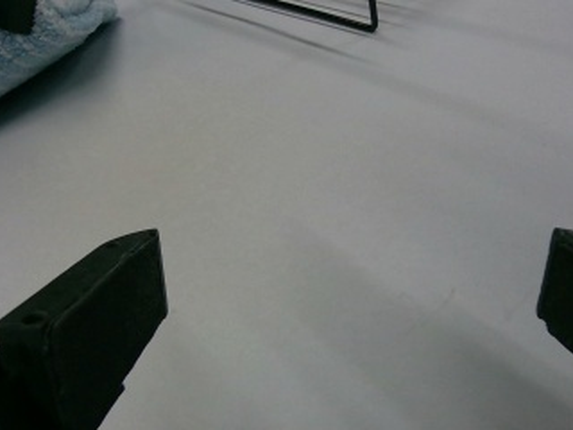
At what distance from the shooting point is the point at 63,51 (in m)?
0.286

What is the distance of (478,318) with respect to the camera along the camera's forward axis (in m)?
0.126

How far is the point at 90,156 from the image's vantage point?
0.243m

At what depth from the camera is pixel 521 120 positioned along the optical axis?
0.556 ft

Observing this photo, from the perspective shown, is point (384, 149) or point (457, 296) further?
point (384, 149)

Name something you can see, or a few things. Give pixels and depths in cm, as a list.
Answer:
- towel (17,61): 27.0 cm

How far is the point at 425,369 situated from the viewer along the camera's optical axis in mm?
121

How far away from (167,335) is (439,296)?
0.104m

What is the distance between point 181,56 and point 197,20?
0.052 m

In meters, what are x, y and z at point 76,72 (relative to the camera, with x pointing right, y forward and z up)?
(-0.167, 0.321, 0.113)

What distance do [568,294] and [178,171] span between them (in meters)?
0.183

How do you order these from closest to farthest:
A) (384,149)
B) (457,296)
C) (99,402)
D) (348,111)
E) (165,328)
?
1. (99,402)
2. (457,296)
3. (165,328)
4. (384,149)
5. (348,111)

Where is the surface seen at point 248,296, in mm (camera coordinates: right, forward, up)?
(-15, 155, -32)

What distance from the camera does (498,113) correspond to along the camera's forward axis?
0.176 meters

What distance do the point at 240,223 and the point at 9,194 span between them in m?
0.157

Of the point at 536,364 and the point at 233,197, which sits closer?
the point at 536,364

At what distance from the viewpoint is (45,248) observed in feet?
0.673

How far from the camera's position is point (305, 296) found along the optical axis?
5.84 inches
